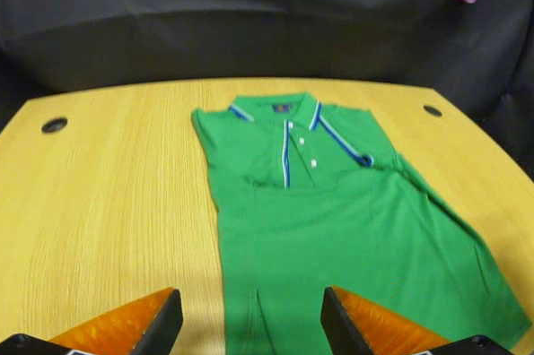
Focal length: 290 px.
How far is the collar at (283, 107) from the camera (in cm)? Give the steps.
Physical size ≈ 14.9 cm
Opposite edges: (233, 101), (320, 112)
Apparent size = √((320 − 233)² + (112 − 101)²) = 88 px
Depth = focal length × physical size / apparent size = 290 × 14.9 / 88 = 49.1 cm
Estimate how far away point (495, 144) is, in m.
0.483
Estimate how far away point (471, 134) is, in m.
0.498
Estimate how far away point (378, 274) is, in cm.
25.4
